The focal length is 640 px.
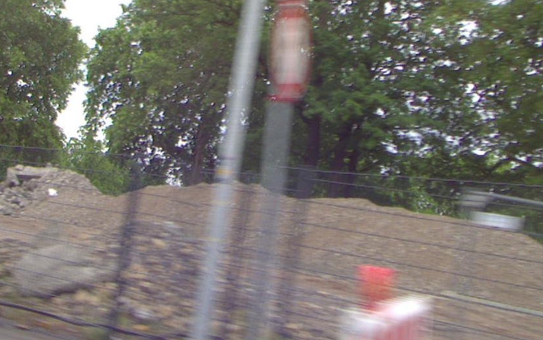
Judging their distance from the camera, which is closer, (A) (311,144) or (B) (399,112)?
(B) (399,112)

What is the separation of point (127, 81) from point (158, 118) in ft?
26.4

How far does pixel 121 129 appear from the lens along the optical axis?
4392cm

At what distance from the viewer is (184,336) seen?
26.1 feet

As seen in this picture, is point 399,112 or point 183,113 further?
point 183,113

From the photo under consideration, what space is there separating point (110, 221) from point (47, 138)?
41802 millimetres

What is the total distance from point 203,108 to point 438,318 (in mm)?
33114

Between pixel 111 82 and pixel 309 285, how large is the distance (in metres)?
41.0

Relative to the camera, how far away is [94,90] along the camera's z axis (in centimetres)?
4878

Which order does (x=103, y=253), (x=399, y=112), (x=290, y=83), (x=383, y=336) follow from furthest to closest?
(x=399, y=112)
(x=103, y=253)
(x=290, y=83)
(x=383, y=336)

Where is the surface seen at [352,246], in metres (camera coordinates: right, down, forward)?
(2.69, 2.51, 22.17)

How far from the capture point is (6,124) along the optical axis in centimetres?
5997

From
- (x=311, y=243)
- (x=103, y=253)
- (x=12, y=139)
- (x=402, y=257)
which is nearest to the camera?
(x=103, y=253)

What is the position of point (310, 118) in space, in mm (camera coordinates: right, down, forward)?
(1615, -2130, 28850)

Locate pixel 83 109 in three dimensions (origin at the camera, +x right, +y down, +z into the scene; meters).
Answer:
(-15.22, -4.74, 50.94)

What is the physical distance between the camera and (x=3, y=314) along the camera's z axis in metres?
8.09

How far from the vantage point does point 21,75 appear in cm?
6352

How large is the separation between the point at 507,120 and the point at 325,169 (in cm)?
1187

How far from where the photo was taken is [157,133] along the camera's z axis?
55423 mm

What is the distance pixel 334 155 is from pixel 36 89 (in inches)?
1546

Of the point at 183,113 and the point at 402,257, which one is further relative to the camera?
the point at 183,113

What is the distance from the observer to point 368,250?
71.7 ft

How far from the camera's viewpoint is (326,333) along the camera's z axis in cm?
810
